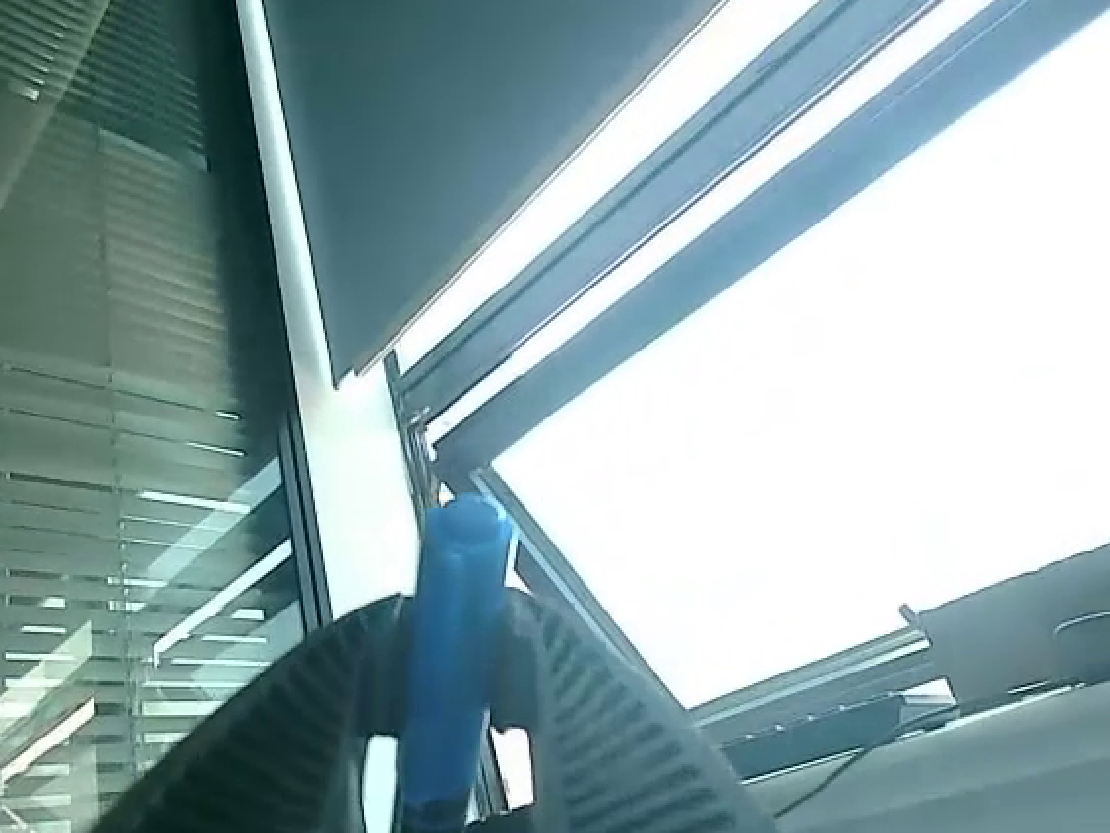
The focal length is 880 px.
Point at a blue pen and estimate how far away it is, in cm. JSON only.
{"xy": [455, 607], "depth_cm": 11.7}
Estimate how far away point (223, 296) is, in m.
1.042
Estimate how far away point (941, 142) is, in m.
0.770
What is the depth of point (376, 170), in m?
1.015
